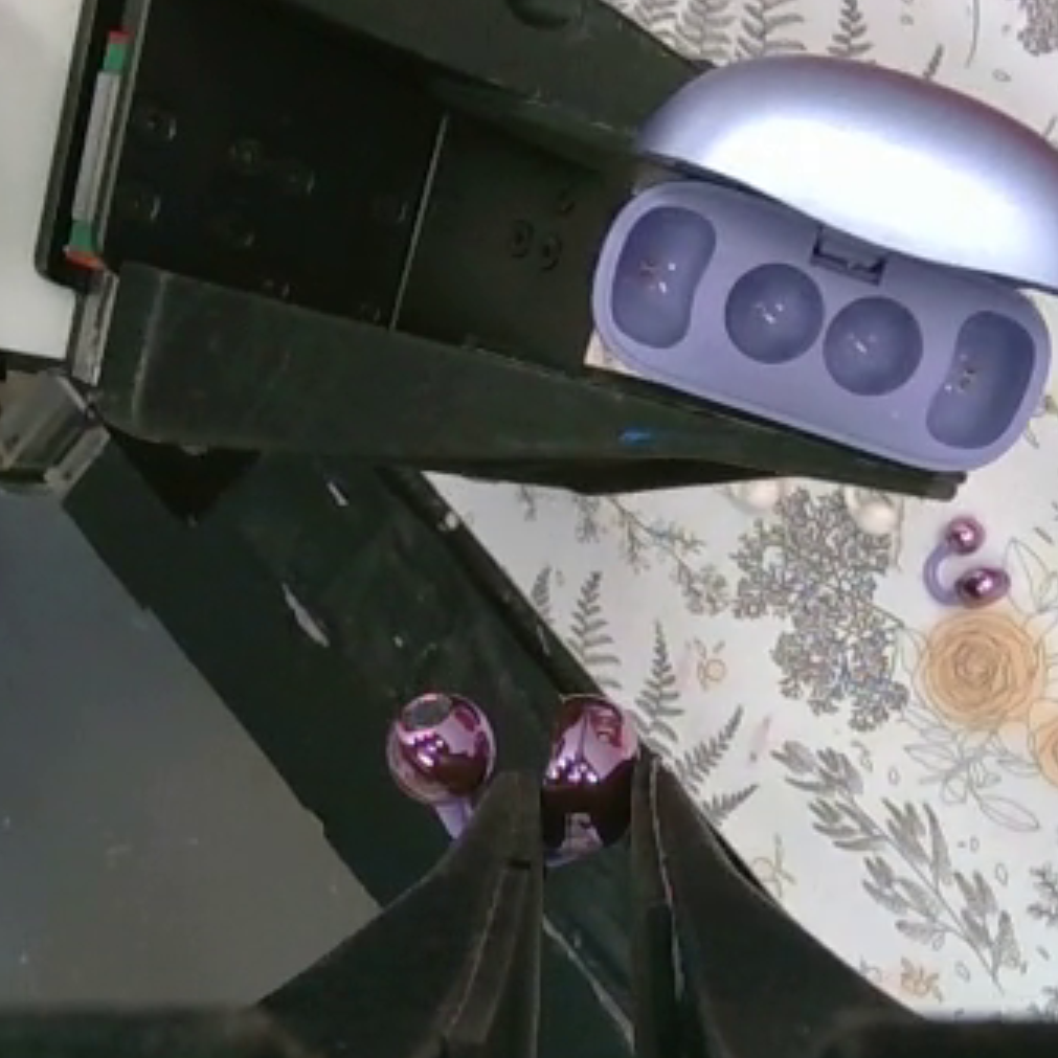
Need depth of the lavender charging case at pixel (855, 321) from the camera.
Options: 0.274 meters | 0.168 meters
0.168 meters
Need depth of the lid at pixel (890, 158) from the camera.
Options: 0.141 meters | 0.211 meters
0.141 meters
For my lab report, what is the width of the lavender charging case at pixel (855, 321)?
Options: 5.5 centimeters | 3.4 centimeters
5.5 centimeters
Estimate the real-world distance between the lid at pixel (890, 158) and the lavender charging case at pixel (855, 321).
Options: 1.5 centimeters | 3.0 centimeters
3.0 centimeters
